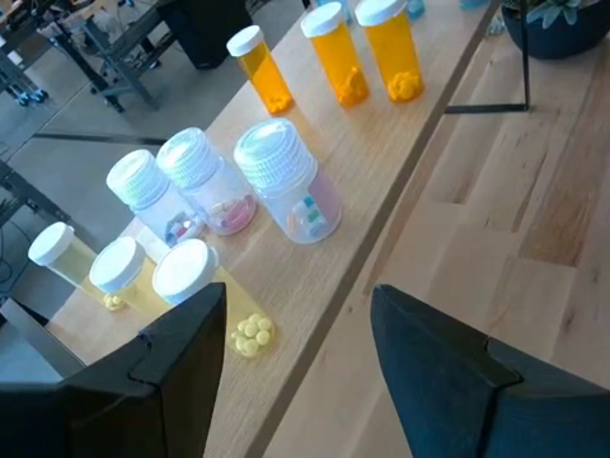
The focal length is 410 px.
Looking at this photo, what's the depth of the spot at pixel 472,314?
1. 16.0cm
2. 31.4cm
2
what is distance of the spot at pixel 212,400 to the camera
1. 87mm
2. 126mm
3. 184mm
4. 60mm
1
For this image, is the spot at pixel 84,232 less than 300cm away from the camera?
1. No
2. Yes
2
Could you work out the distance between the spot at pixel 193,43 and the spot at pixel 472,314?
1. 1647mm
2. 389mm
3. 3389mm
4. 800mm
3
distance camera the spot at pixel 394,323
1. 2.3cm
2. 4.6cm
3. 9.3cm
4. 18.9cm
3
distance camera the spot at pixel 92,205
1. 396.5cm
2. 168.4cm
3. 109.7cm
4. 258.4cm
4
